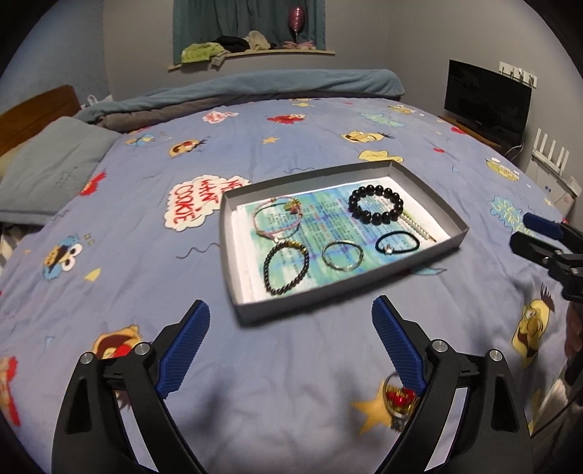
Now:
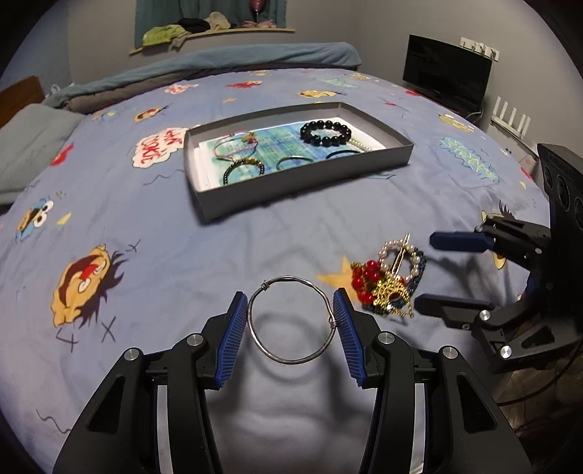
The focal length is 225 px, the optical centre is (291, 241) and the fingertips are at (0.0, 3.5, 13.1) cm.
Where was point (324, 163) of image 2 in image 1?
[376, 271]
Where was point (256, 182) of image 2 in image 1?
[301, 295]
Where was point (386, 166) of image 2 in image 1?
[437, 254]
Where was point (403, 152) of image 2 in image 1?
[457, 240]
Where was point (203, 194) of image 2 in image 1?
[244, 305]
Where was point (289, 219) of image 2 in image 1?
[332, 334]
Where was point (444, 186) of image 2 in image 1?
[492, 280]
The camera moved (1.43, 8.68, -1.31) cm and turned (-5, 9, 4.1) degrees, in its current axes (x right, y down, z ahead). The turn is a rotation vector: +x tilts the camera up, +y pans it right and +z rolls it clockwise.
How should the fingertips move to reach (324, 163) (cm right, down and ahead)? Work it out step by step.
Same point in image 1: (376, 271)
Lens distortion: small
Without the rotation = (376, 271) rotated by (5, -9, -4.1) degrees = (338, 246)
Parallax in y = 246 − 163 = 83 px
Pixels from centre = 246 − 241 = 5 px
Depth = (focal length × move down − pixels from centre × move ahead) ÷ parallax = (225 × 8.68 − 5 × (-1.31)) ÷ 83 = (1953 − (-6.55)) ÷ 83 = 1959.55 ÷ 83 = 23.6 cm
Right of the camera ≈ 3.6 cm
Down from the camera ≈ -8.5 cm
From the fingertips = (right, down, depth) − fingertips = (3.6, -8.5, 23.6) − (0.0, 3.5, 13.1) = (3.6, -12.0, 10.5) cm
Would the fingertips close on that exact spot? no
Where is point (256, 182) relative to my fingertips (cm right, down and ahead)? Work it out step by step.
Same point in image 1: (301, 295)
Lens distortion: small
Without the rotation = (301, 295) rotated by (5, -9, -4.1) degrees = (269, 275)
Parallax in y = 275 − 182 = 93 px
Pixels from centre = 275 − 241 = 34 px
Depth = (focal length × move down − pixels from centre × move ahead) ÷ parallax = (225 × 8.68 − 34 × (-1.31)) ÷ 93 = (1953 − (-44.54)) ÷ 93 = 1997.54 ÷ 93 = 21.5 cm
Right of the camera ≈ -3.4 cm
Down from the camera ≈ -5.8 cm
From the fingertips = (right, down, depth) − fingertips = (-3.4, -5.8, 21.5) − (0.0, 3.5, 13.1) = (-3.4, -9.3, 8.4) cm
Would the fingertips close on that exact spot? no
